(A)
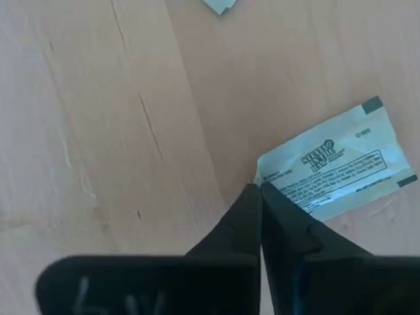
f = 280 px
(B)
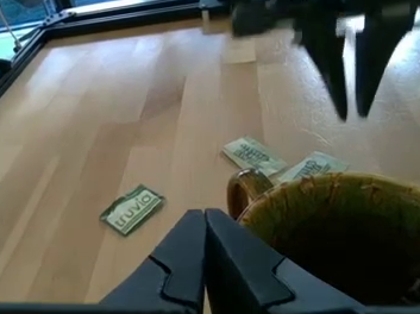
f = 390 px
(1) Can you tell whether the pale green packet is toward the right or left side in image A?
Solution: Right
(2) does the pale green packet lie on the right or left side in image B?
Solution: Left
